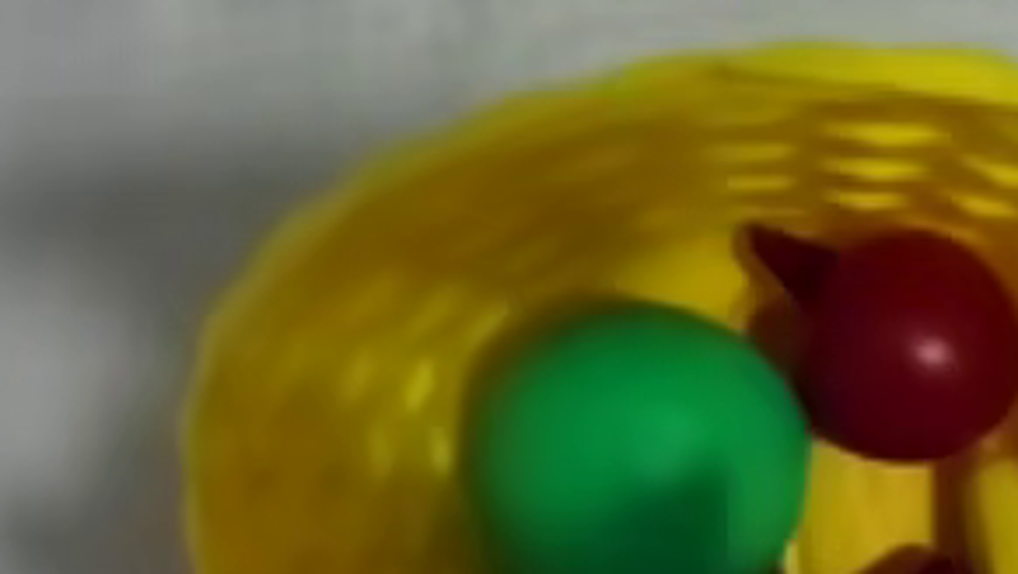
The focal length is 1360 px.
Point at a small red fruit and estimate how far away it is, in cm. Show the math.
Location: (904, 344)
Endpoints: (883, 460), (888, 232)
Size in the image = √((888 − 883)² + (460 − 232)²) = 228 px
Physical size ≈ 4.8 cm
Depth = focal length × physical size ÷ size in the image = 1360 × 4.8 ÷ 228 = 28.6 cm
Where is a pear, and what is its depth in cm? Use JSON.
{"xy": [627, 477], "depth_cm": 26.3}
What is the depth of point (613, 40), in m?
0.328
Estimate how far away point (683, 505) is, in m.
0.264
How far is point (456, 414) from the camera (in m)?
0.279
